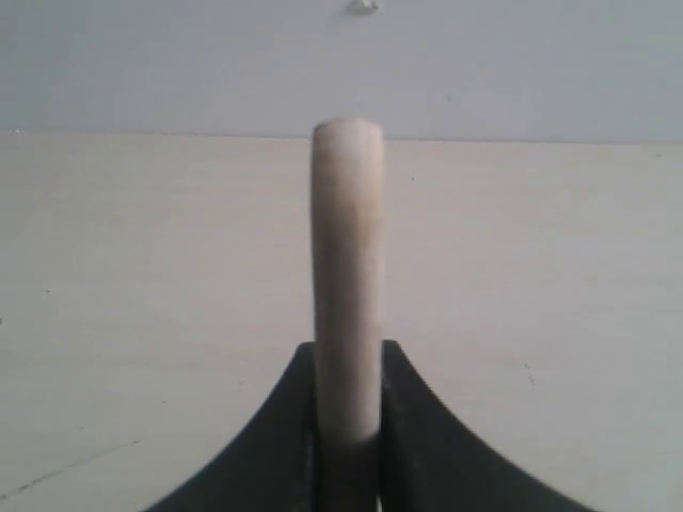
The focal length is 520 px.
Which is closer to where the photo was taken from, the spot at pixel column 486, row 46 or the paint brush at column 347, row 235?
the paint brush at column 347, row 235
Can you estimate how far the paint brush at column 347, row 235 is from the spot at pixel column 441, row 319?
26.8 centimeters
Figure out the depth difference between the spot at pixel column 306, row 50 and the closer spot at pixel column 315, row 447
38.3 centimeters
